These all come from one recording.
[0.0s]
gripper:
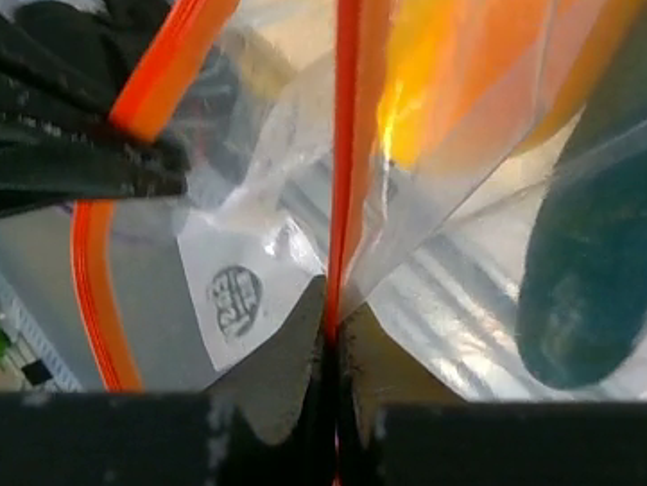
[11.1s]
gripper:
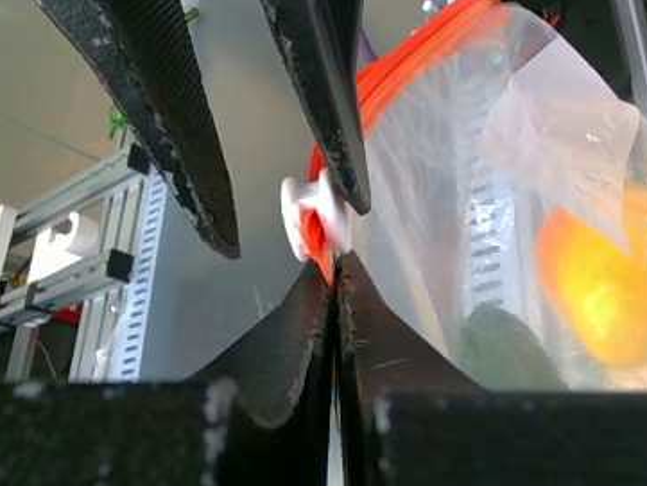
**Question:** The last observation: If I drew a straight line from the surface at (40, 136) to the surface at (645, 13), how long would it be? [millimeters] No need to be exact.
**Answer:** 1422 mm

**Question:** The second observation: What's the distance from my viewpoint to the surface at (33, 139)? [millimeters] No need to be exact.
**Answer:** 1559 mm

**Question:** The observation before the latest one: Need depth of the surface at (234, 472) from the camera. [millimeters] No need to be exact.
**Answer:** 36 mm

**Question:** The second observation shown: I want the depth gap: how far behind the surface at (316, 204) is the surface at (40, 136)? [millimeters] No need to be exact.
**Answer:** 1418 mm

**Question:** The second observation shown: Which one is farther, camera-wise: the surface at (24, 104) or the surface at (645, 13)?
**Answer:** the surface at (24, 104)

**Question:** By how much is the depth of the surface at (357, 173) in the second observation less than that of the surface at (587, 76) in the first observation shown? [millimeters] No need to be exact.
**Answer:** 151 mm

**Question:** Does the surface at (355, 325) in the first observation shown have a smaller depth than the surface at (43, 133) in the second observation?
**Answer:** yes

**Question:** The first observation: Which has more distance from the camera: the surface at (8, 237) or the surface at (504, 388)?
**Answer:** the surface at (8, 237)

